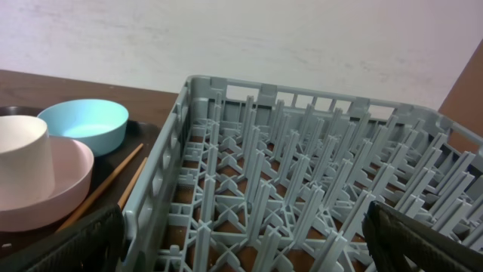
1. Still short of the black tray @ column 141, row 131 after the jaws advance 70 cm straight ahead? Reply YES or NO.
NO.
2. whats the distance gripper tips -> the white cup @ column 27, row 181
9.8 in.
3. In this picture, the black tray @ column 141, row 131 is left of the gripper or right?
Left.
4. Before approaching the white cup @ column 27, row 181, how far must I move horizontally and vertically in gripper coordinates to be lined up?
Left: 8.2 in, down: 2.7 in.
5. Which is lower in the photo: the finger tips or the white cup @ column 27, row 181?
The finger tips.
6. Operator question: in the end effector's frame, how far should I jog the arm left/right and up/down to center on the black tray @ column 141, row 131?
Left: 6.8 in, down: 4.0 in.
